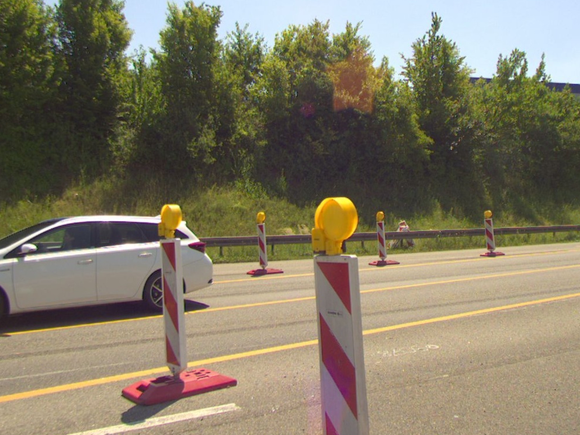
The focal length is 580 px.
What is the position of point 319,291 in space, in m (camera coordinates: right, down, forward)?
(0.57, 1.35, 11.12)

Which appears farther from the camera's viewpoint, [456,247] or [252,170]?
[252,170]

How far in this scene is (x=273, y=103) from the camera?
29.9 m

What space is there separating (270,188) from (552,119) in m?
24.4

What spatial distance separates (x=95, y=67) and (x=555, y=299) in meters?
22.0

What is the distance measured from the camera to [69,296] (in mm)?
8315

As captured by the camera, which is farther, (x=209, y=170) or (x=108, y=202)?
(x=209, y=170)

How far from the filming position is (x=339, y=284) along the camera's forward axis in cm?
1214

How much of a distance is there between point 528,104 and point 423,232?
1871cm

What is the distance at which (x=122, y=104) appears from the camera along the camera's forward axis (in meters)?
26.2

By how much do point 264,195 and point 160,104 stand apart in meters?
6.04

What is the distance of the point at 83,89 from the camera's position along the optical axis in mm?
24965

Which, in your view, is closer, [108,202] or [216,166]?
[108,202]

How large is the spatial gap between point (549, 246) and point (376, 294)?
15626 millimetres

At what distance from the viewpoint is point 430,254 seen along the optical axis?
66.5ft

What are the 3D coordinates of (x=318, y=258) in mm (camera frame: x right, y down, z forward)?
(969, 1329, 19516)

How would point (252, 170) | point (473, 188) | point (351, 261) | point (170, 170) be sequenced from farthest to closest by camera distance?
point (473, 188) → point (252, 170) → point (170, 170) → point (351, 261)

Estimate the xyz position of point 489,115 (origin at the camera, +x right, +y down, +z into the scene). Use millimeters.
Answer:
(12434, -6124, 35709)

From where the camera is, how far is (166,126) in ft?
89.2

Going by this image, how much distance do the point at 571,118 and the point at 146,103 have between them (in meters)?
29.2

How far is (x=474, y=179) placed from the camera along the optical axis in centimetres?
3474

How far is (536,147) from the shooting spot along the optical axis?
123 feet

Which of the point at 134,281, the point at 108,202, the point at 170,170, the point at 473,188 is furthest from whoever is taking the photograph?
the point at 473,188
